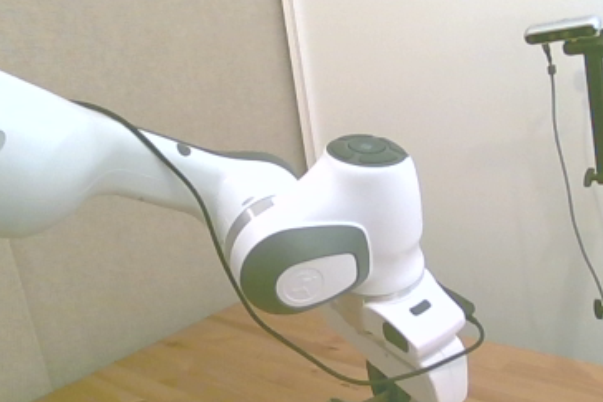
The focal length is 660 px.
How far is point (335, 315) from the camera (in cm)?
71.3
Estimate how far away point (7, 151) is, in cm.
39.6
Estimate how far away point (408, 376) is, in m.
0.636
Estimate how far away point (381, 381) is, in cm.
70.6
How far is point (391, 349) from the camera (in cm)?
64.5
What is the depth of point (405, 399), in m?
0.711
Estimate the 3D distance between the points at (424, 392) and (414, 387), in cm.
1.5
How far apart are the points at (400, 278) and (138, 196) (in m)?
0.240
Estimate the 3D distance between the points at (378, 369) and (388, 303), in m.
0.135
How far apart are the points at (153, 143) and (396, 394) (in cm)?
35.5
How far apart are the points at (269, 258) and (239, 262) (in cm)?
3.1
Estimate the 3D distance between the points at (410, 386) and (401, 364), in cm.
2.4
